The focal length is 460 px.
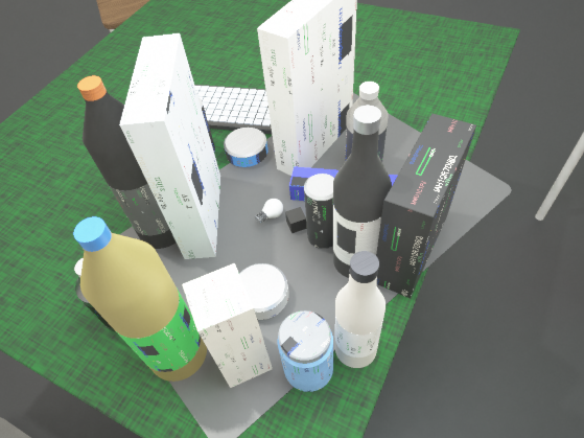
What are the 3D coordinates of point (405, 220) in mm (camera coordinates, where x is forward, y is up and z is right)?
(571, -1, 141)

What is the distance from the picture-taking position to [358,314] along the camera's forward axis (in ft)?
1.72

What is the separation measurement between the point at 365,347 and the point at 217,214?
1.227 feet

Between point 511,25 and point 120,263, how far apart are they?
8.387ft

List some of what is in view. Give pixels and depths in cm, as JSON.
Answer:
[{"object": "can", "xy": [246, 146], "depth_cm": 88.5}, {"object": "bottle", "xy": [120, 163], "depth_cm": 63.0}, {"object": "jar", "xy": [306, 350], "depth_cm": 54.0}]

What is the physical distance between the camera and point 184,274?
0.76 meters

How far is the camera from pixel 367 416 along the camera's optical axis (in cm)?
60.5

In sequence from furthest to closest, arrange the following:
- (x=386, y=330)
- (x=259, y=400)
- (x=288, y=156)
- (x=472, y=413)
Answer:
(x=472, y=413) > (x=288, y=156) > (x=386, y=330) > (x=259, y=400)

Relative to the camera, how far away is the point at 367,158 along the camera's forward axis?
54.8 cm

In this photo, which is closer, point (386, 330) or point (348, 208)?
point (348, 208)

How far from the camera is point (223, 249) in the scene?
0.79 meters

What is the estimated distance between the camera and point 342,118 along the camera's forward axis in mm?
907

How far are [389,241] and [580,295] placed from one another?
117.2 centimetres

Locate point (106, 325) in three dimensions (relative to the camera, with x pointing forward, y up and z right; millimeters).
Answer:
(691, -164, -286)

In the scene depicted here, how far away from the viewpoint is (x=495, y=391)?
1.31 meters

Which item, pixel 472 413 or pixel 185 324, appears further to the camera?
pixel 472 413

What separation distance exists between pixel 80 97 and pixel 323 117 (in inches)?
24.58

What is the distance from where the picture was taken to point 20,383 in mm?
1416
